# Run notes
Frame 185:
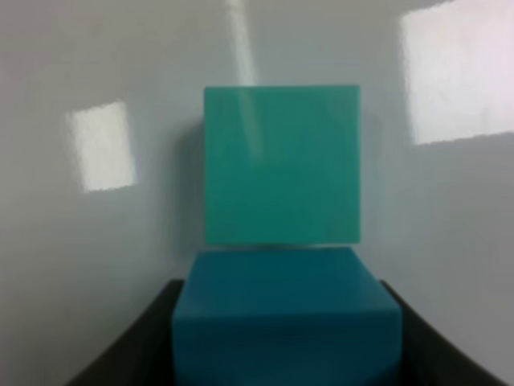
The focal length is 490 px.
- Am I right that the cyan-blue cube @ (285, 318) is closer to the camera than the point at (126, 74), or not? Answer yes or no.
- yes
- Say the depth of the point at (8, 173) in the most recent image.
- Roughly 18.9 cm from the viewpoint.
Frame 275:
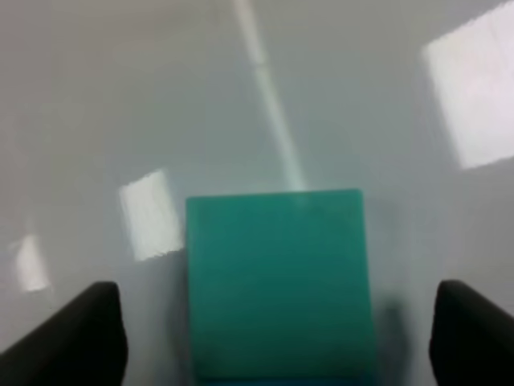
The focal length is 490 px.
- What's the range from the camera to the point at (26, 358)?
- That's 8.5 cm.
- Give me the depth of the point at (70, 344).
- That's 9.3 cm.
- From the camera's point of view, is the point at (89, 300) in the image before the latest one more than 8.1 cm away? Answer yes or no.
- yes
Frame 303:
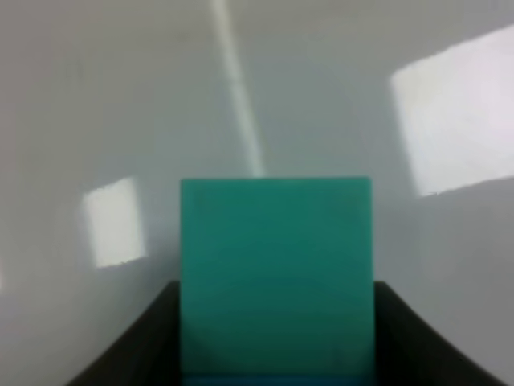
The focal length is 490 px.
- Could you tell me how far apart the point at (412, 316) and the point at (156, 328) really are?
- Roughly 5.4 cm in a straight line.
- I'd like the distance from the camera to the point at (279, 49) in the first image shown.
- The camera is 18.9 cm from the point at (279, 49) in the first image shown.
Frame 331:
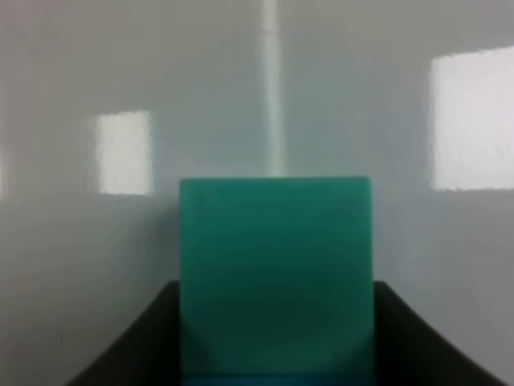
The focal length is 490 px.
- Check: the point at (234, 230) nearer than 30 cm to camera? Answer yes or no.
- yes
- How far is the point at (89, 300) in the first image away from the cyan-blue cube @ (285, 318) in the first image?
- Around 10.5 cm, point to point.
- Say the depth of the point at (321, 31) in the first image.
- Close to 18.9 cm.
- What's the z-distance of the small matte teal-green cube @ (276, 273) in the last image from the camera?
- 11.5 cm.
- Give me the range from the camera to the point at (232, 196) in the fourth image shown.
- It's about 11.6 cm away.
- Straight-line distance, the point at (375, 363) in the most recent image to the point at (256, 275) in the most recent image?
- The distance is about 3.3 cm.
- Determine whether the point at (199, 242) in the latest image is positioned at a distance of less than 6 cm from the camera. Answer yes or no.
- no
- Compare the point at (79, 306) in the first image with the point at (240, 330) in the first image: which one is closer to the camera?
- The point at (240, 330) in the first image is closer.
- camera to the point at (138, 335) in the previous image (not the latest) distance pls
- Roughly 9.7 cm from the viewpoint.
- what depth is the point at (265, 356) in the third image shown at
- Looks like 10.7 cm.
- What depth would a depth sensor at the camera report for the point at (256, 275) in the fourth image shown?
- 11.5 cm.
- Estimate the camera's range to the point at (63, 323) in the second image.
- That's 9.6 cm.
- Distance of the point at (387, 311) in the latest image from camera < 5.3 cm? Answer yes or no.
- no
